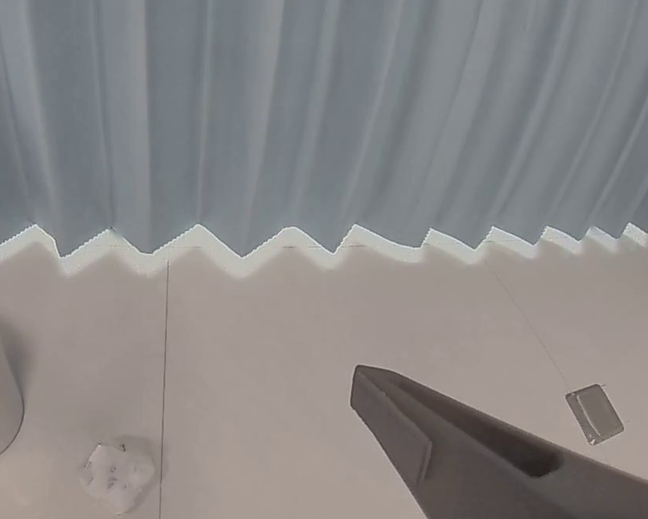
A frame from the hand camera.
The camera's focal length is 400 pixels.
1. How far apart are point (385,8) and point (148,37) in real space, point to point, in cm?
37cm
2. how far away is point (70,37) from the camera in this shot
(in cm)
49cm
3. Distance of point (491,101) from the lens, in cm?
75cm
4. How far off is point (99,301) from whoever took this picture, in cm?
68cm
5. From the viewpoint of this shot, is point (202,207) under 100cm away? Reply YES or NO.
YES
